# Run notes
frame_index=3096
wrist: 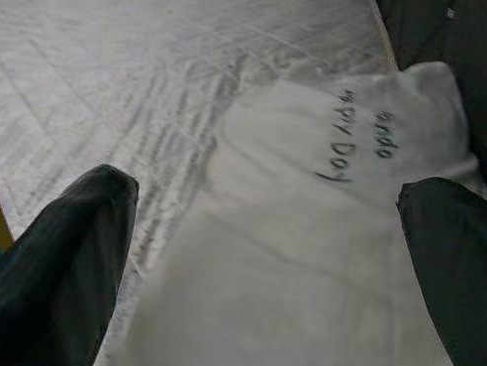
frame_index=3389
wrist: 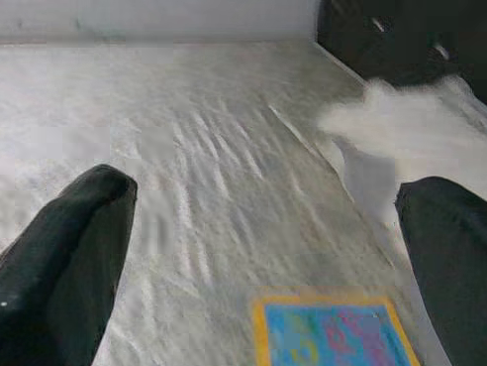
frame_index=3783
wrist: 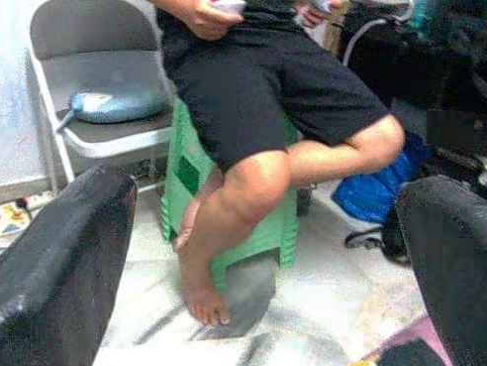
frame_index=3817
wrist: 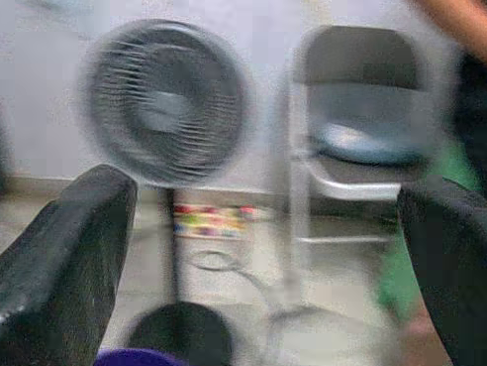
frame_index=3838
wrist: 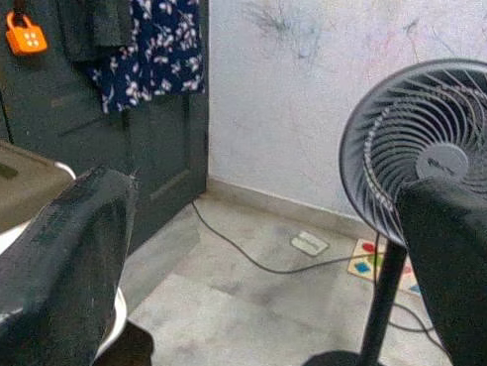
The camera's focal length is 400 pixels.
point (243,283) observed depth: 48 in
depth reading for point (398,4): 43 in
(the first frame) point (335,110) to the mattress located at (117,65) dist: 24 in
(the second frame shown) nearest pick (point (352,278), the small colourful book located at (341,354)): The small colourful book located at (341,354)
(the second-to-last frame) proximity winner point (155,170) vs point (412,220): Point (412,220)
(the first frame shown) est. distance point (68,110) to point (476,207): 32 in
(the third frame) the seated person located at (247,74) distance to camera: 32 in
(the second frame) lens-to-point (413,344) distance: 19 in
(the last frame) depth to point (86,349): 3 in
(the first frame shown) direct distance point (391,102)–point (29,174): 22 in
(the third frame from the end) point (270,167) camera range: 29 in
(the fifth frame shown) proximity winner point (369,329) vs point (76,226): Point (76,226)
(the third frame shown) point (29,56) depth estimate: 49 in
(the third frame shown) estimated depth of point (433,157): 45 in
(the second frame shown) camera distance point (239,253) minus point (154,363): 6 in
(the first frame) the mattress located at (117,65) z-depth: 35 in
